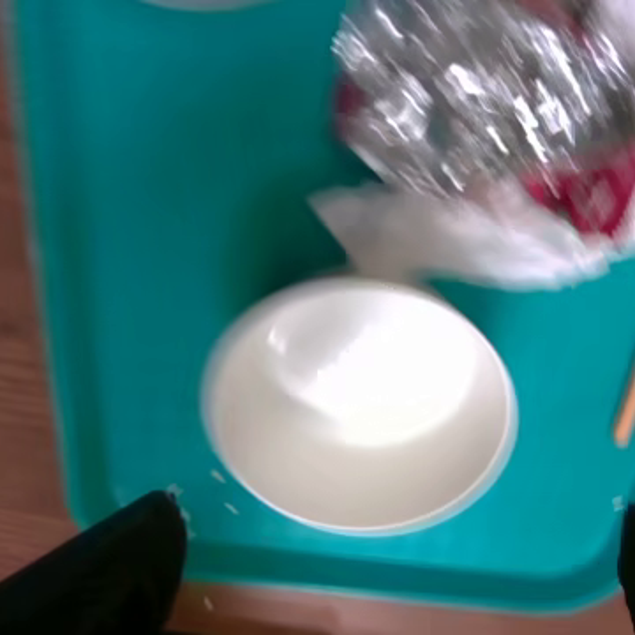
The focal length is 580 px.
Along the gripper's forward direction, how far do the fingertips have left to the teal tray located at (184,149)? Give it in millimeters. 160 mm
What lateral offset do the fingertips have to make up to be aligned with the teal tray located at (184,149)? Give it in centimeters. left 8.6 cm
